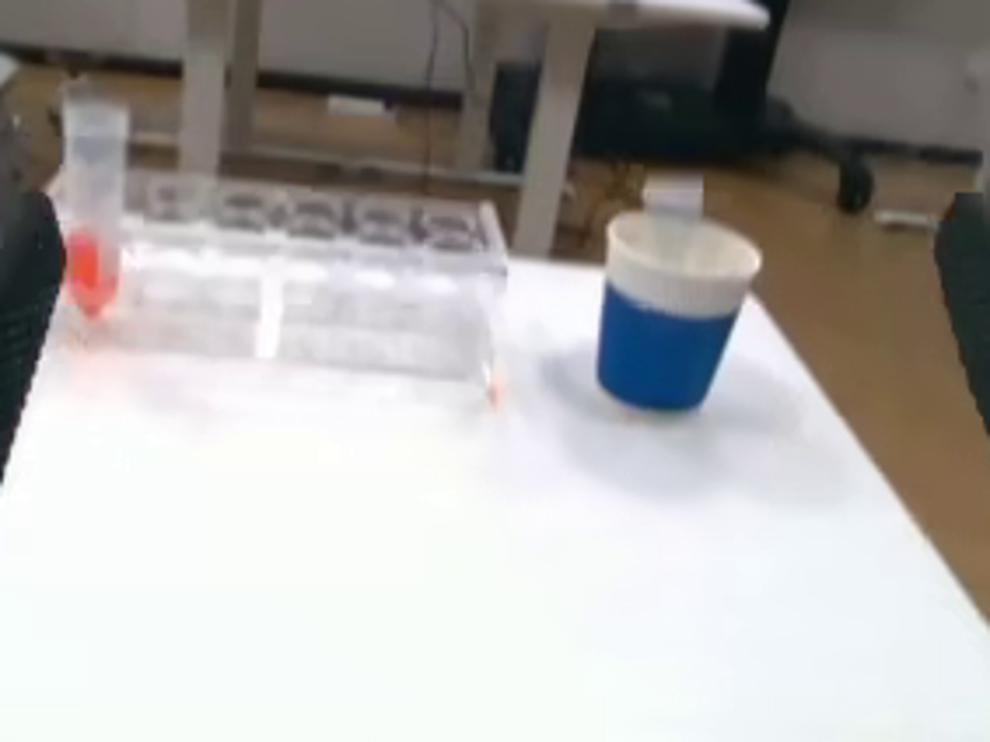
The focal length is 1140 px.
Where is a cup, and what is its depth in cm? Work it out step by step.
Position in the image: (683, 260)
Edges: (664, 411), (689, 217)
Apparent size = sqrt((689 - 664)^2 + (411 - 217)^2) = 196 px
Actual size ≈ 10.3 cm
Distance = focal length * actual size / apparent size = 1140 * 10.3 / 196 = 59.9 cm
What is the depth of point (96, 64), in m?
3.585
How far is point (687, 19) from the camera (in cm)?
180.6
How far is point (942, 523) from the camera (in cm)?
184.0
